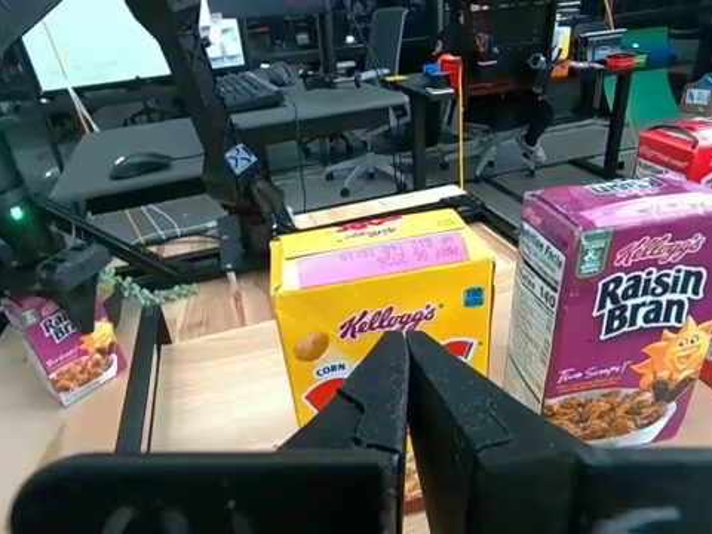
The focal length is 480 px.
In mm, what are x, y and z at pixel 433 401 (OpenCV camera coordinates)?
(13, 22, 77)

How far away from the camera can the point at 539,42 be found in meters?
2.487

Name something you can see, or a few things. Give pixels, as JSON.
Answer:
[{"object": "yellow box", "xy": [384, 321]}]

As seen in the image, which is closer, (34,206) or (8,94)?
(34,206)

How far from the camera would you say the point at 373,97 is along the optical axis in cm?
121.7

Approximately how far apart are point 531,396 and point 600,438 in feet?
0.127

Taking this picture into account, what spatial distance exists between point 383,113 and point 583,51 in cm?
234.8

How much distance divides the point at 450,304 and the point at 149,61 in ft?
10.733

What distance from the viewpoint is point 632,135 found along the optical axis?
390.6 centimetres

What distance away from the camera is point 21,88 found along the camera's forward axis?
2927 mm

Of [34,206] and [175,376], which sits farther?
[34,206]

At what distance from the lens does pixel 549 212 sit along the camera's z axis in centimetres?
18.7

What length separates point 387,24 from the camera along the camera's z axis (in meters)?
3.114

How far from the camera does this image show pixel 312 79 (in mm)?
1369

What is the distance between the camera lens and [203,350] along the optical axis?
0.329 m

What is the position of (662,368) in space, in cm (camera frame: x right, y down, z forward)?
(13.2, 4.4, 20.4)

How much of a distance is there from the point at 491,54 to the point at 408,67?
96.9 cm

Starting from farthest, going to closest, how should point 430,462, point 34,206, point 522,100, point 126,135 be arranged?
point 522,100 → point 126,135 → point 34,206 → point 430,462
